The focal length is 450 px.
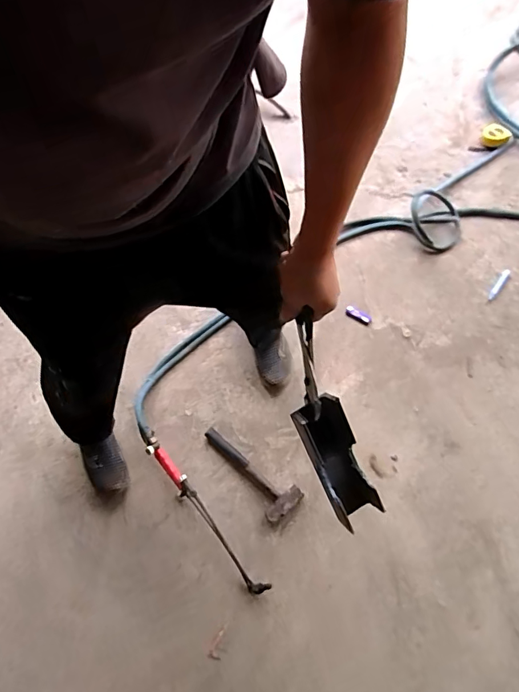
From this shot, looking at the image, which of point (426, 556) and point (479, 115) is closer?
point (426, 556)

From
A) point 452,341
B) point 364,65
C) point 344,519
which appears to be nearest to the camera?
point 364,65

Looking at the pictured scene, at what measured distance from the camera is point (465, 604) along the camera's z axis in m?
1.12

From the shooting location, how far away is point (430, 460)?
1249 mm

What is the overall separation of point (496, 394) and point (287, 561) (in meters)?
0.76

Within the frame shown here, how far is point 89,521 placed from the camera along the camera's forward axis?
1.19m

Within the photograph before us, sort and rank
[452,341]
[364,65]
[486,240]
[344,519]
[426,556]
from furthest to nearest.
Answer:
[486,240], [452,341], [426,556], [344,519], [364,65]

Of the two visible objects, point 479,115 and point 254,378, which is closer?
point 254,378

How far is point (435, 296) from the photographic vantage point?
1.41 metres

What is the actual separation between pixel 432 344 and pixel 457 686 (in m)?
0.86

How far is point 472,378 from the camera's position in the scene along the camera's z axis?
1330mm

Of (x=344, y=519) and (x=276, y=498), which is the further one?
(x=276, y=498)

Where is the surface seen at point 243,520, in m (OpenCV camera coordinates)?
(-0.043, 0.460, 1.188)

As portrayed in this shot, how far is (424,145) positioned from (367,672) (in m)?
1.64

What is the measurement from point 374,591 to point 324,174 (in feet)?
3.48

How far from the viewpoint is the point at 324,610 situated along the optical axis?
1.12m

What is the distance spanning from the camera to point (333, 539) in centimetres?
117.5

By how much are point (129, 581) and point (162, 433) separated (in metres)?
0.38

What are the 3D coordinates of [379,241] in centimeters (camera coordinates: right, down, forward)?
(40.2, -34.9, 151.3)

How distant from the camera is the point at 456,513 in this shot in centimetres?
120.4

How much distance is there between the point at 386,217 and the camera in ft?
5.00

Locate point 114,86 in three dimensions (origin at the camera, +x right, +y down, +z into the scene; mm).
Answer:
(-87, -156, 272)

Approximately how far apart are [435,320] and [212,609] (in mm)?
1012
